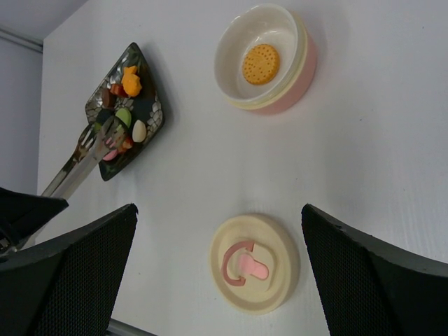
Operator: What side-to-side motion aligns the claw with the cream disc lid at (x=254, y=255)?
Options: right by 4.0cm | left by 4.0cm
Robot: right by 4.0cm
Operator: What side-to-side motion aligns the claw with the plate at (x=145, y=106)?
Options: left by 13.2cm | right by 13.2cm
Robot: left by 13.2cm
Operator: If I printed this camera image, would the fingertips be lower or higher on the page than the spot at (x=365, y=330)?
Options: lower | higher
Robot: higher
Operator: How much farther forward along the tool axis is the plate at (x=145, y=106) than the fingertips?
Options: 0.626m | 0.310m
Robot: 0.310m
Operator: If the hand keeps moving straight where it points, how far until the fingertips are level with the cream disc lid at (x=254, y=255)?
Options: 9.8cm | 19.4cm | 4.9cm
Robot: 4.9cm
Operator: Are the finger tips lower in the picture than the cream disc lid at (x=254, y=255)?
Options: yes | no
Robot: no
